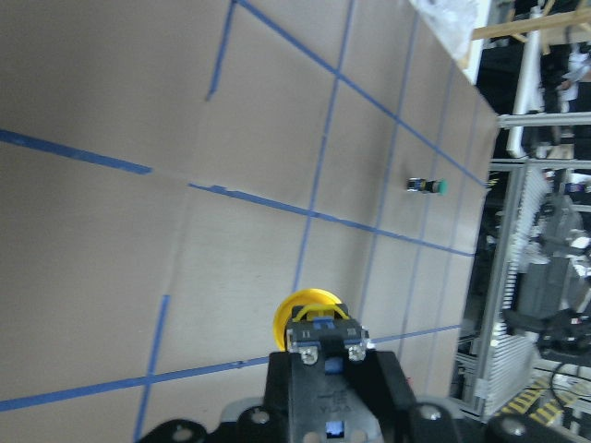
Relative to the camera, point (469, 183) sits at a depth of 1.336 m.
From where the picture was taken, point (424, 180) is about 0.993 m away.
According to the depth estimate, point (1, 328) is 0.382 m from the camera.
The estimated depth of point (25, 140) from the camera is 0.380 m.
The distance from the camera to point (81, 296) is 0.435 m.
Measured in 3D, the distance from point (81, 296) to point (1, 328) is 0.073 m.
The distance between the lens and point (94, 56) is 0.417 m.
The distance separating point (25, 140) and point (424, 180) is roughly 0.814 m.
